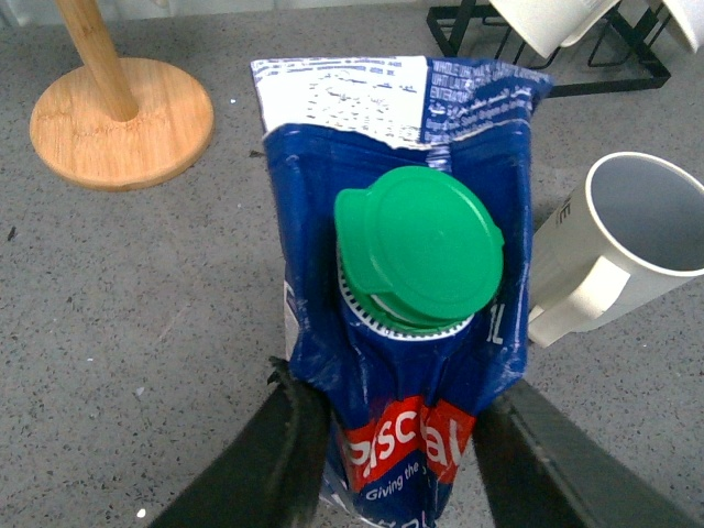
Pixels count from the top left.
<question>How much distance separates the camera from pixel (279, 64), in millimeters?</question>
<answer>About 80 millimeters from the camera.</answer>
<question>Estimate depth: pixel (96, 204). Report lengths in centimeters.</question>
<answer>Around 30.4 centimeters.</answer>
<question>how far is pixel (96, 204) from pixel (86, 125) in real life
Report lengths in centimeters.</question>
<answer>Best guess: 6.5 centimeters.</answer>
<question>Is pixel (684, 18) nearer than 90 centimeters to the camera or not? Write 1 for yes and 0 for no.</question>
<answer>1</answer>
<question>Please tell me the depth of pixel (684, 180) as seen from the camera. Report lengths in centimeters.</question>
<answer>25.1 centimeters from the camera.</answer>
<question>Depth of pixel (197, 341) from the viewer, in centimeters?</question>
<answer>About 26.6 centimeters from the camera.</answer>
